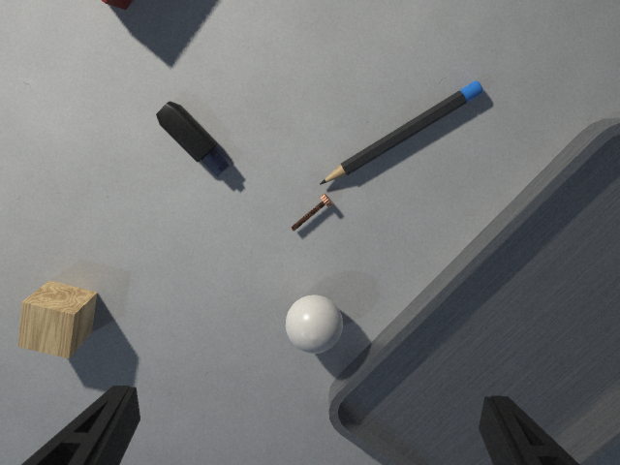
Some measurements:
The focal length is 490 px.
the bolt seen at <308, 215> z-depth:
328 millimetres.
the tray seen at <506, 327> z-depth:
355 millimetres.
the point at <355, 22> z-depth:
296 millimetres.
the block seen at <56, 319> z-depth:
324 millimetres.
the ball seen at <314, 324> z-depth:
319 millimetres.
